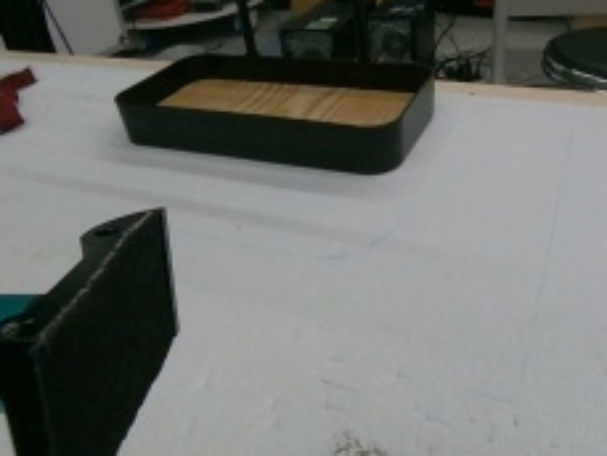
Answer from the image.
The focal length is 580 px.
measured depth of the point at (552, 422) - 0.180 m.
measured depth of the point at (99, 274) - 0.078 m.
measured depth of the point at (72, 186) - 0.354 m.
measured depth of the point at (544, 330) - 0.212 m.
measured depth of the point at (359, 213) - 0.292 m.
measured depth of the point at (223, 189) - 0.330 m.
